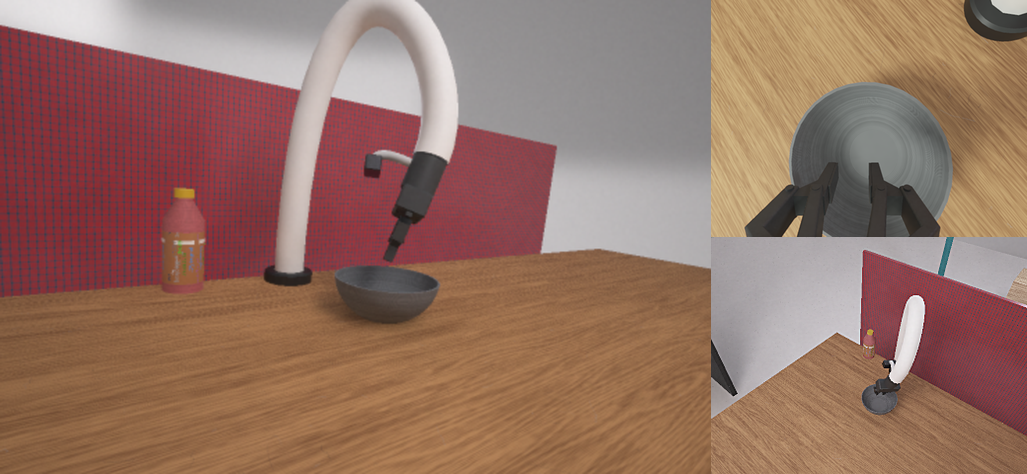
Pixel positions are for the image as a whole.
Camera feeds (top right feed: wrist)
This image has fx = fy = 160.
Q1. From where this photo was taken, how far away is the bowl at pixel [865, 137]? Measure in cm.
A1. The bowl at pixel [865, 137] sits about 20.7cm away.

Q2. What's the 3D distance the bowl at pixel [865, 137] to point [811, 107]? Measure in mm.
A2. Estimated: 78mm.

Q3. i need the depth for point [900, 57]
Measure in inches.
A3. Roughly 8.1in.

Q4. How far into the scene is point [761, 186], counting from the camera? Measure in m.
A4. Close to 0.240m.

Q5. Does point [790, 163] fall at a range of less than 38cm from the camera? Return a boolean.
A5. True

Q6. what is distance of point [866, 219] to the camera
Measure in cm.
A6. 17.5cm from the camera.

